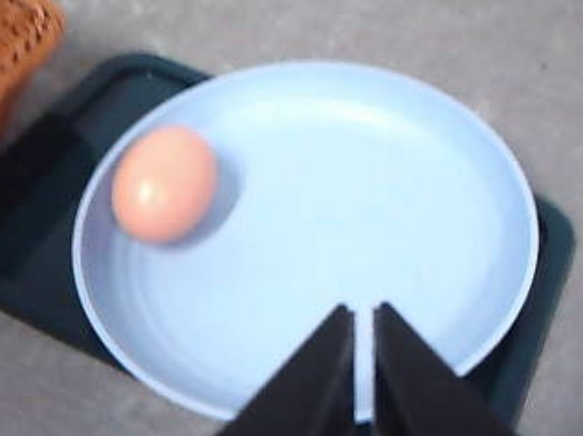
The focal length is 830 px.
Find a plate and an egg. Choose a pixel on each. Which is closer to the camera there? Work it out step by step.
Plate: at (367, 195), depth ≈ 39.7 cm
Egg: at (167, 176), depth ≈ 35.8 cm
Depths: 35.8 < 39.7
Closer to the camera: egg
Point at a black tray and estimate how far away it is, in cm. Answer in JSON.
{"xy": [0, 240], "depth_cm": 37.5}
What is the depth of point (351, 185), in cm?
40.1
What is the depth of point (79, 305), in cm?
35.3
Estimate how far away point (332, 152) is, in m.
0.413
